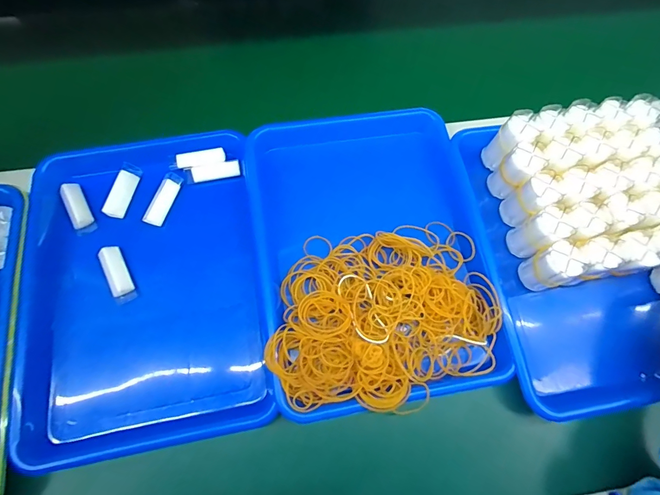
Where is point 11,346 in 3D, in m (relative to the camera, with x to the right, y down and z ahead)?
(-0.306, 0.096, 0.356)

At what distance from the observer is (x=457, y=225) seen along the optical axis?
16.65 inches

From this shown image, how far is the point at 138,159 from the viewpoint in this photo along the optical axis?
44.8 cm

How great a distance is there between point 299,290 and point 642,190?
14.86 inches

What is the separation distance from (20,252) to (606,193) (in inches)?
24.37

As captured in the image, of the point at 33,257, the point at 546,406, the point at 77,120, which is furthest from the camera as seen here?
the point at 77,120

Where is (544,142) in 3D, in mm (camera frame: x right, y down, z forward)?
(233, -114, 389)

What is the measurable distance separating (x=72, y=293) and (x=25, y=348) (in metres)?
0.064

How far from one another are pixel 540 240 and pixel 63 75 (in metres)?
0.760

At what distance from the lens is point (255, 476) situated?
36.1cm

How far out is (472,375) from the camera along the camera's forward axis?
0.359m

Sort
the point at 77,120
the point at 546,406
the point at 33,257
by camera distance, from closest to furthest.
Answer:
the point at 546,406 < the point at 33,257 < the point at 77,120

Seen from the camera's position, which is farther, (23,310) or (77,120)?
(77,120)

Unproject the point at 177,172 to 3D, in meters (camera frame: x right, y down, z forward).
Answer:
(-0.183, -0.090, 0.440)

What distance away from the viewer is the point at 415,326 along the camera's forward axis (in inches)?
14.88

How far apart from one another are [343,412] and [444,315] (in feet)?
0.454

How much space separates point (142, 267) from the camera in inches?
16.29

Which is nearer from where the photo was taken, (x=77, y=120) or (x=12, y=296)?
(x=12, y=296)

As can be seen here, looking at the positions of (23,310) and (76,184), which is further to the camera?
(76,184)

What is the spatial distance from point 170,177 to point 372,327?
0.967 feet

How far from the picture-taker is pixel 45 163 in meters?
0.426

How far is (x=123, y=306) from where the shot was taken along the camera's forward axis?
1.303ft

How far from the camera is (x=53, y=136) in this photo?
0.667 metres
